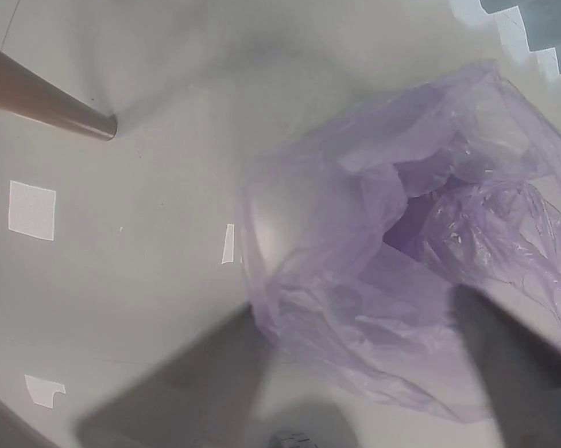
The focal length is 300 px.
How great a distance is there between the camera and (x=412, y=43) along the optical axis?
1.381 feet

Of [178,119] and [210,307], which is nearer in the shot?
[178,119]

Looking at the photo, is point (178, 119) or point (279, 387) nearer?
point (178, 119)

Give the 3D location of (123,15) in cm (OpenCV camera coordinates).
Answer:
(-21.8, -24.4, 31.3)

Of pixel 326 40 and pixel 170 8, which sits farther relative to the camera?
pixel 326 40

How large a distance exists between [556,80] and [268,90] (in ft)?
2.842

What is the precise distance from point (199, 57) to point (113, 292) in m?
0.329

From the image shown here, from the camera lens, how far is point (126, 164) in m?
0.369

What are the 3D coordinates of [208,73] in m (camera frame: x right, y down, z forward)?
(-0.103, -0.190, 0.364)

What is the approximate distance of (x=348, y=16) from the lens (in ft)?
1.254

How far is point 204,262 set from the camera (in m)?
0.427

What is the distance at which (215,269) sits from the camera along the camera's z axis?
43.3cm

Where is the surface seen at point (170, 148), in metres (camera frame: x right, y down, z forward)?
(-0.144, -0.090, 0.380)

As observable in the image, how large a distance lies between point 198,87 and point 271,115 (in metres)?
0.106

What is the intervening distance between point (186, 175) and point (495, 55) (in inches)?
26.69

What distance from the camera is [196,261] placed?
0.423m

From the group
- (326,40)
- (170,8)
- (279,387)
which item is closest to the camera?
(170,8)

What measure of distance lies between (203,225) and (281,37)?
0.281 metres

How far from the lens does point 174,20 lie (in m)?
0.331

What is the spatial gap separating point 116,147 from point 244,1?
257mm

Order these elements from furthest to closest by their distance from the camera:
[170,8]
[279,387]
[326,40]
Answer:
[279,387] → [326,40] → [170,8]

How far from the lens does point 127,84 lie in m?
0.342

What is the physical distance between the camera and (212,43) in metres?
0.353
